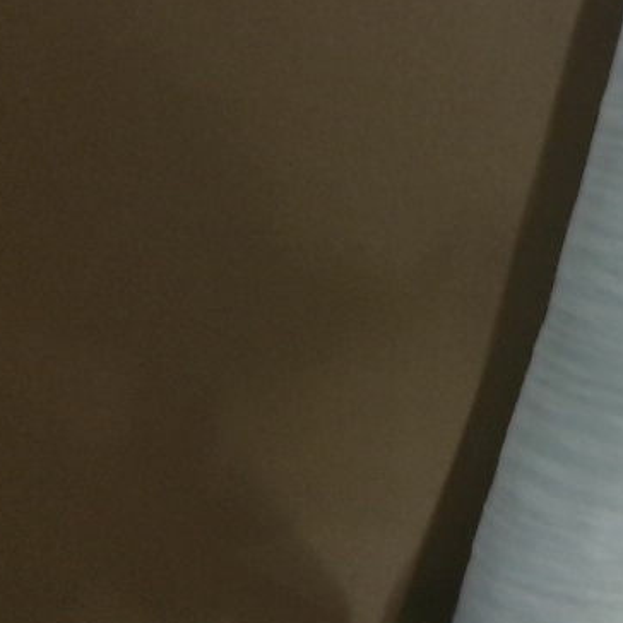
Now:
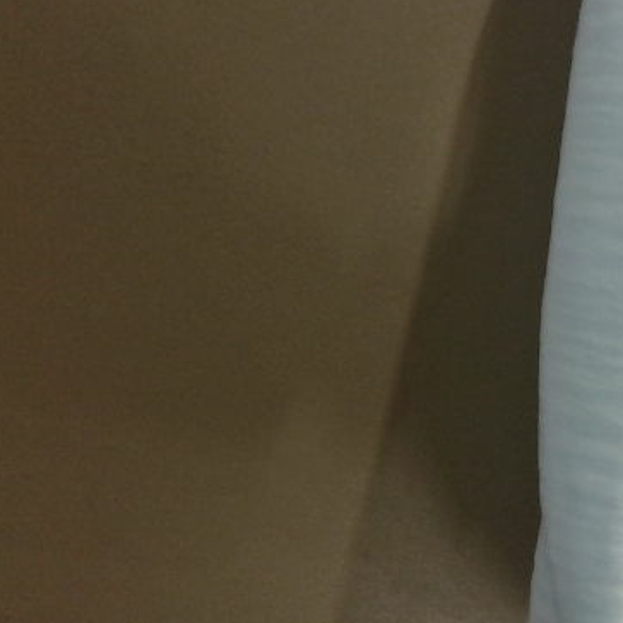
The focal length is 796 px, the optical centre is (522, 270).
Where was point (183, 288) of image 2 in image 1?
[230, 349]
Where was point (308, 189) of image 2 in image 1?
[371, 237]
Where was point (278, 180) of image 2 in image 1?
[337, 228]
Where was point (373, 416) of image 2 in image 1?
[436, 491]
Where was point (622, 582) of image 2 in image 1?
out of view
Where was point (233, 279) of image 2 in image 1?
[286, 339]
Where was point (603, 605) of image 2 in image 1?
out of view
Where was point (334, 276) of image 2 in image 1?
[397, 334]
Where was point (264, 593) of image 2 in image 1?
out of view
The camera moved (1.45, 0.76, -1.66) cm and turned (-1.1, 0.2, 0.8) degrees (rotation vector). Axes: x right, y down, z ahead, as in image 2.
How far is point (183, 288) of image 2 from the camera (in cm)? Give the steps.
Match in image 1: (230, 349)
Lens distortion: small
Corrected for the turn = (230, 349) rotated by (1.1, -0.2, -0.8) degrees = (228, 338)
Parallax in y = 338 − 288 = 50 px
Pixels from centre = 338 − 270 = 68 px
Depth = (focal length × move down − pixels from centre × move ahead) ÷ parallax = (796 × 0.76 − 68 × (-1.66)) ÷ 50 = (604.96 − (-112.88)) ÷ 50 = 717.84 ÷ 50 = 14.4 cm
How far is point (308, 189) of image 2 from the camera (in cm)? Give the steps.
Match in image 1: (371, 237)
Lens distortion: small
Corrected for the turn = (371, 237) rotated by (1.1, -0.2, -0.8) degrees = (367, 224)
Parallax in x = 367 − 308 = 59 px
Pixels from centre = 367 − 522 = -155 px
Depth = (focal length × move right − pixels from centre × move ahead) ÷ parallax = (796 × 1.45 − (-155) × (-1.66)) ÷ 59 = (1154.2 − 257.3) ÷ 59 = 896.9 ÷ 59 = 15.2 cm
